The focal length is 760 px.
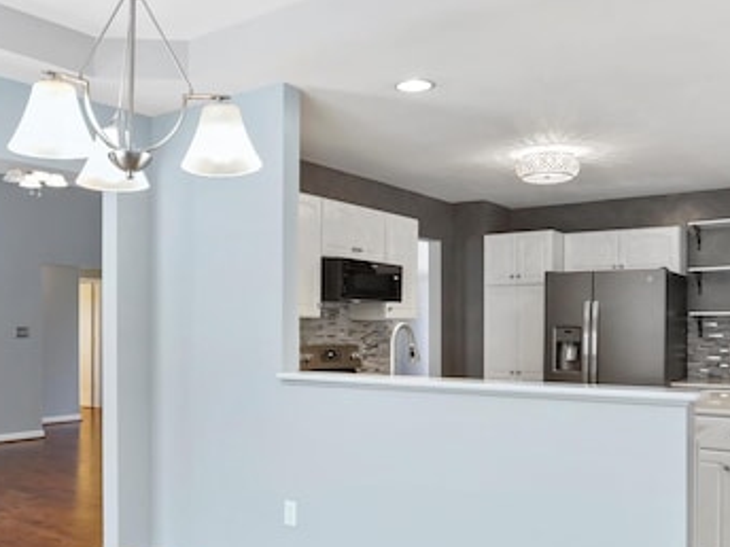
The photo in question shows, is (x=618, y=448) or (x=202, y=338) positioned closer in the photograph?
(x=618, y=448)

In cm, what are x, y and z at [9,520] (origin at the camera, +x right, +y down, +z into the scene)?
(-228, 158, 450)

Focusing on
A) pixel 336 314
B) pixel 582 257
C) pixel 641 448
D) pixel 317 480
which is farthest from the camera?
pixel 582 257

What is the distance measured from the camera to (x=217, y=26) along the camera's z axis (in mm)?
3301

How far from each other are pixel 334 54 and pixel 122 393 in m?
1.91

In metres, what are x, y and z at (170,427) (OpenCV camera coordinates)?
(-1.00, 0.79, 3.73)

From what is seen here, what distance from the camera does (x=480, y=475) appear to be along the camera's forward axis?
2.88m

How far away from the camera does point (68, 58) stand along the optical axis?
3259mm

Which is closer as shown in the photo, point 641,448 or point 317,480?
point 641,448

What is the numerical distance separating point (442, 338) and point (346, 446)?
3.69m

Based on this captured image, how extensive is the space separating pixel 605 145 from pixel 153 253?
2.87 metres

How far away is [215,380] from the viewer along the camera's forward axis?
3584 millimetres

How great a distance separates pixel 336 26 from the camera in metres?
3.00

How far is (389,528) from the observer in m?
3.06

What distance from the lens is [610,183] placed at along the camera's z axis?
243 inches

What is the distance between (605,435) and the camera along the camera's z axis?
267 cm

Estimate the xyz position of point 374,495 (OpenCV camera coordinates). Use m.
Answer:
(0.03, 0.93, 3.11)

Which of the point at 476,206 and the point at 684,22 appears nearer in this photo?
the point at 684,22

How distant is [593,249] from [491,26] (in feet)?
13.6

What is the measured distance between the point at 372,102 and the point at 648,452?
2.11m

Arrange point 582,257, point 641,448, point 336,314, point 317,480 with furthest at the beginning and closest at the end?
point 582,257 → point 336,314 → point 317,480 → point 641,448

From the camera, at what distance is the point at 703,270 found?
6387mm

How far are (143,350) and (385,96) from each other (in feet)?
5.72
